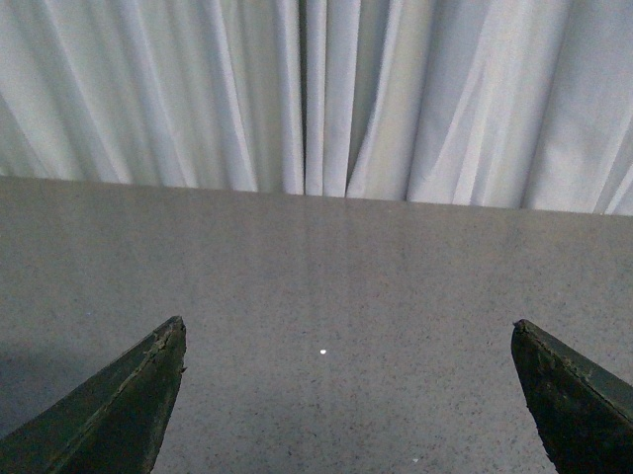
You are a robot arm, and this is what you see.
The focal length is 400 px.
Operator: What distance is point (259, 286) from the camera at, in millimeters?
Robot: Depth: 489 millimeters.
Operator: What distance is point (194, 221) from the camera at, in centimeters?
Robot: Looks like 63.5 centimeters.
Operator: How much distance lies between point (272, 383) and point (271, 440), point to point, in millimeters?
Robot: roughly 56 millimeters
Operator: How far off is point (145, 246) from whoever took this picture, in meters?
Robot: 0.573 meters, roughly.
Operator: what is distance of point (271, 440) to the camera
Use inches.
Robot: Approximately 12.6 inches.
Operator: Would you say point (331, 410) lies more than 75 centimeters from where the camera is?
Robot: No.
